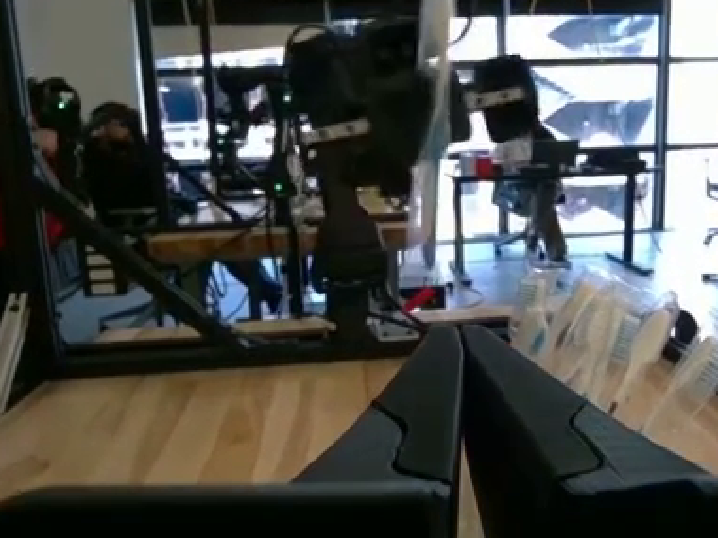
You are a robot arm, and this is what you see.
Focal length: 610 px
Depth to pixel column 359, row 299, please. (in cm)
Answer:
74.9 cm.
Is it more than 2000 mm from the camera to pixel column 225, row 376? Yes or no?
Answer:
No.
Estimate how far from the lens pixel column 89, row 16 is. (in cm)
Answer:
340.2 cm.
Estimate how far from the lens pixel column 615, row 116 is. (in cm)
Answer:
413.7 cm.
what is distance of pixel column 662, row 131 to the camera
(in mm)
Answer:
4121 mm.
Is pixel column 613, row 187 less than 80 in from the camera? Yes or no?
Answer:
No.
